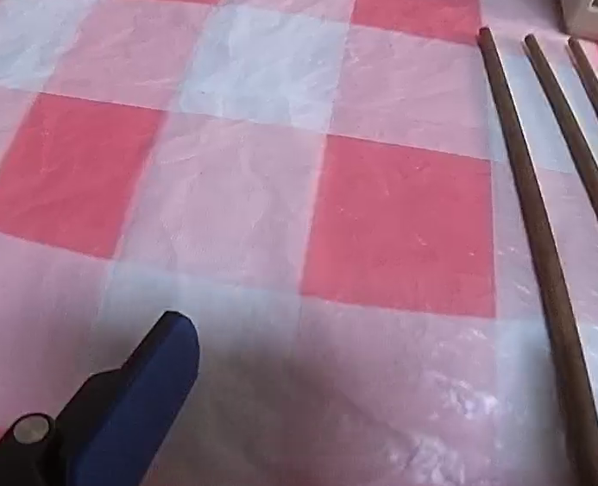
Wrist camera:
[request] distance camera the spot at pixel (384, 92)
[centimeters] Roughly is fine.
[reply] 18 cm or so.
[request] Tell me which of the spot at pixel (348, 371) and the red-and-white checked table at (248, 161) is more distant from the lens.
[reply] The red-and-white checked table at (248, 161) is the more distant one.
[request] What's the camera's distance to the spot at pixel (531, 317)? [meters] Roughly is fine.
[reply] Approximately 0.14 m.
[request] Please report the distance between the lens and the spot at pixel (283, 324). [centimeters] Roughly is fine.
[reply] I'd estimate 14 cm.
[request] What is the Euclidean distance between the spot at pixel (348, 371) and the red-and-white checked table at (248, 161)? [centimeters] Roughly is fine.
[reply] Close to 7 cm.
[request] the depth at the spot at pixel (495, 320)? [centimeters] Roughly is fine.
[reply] Estimated at 14 cm.
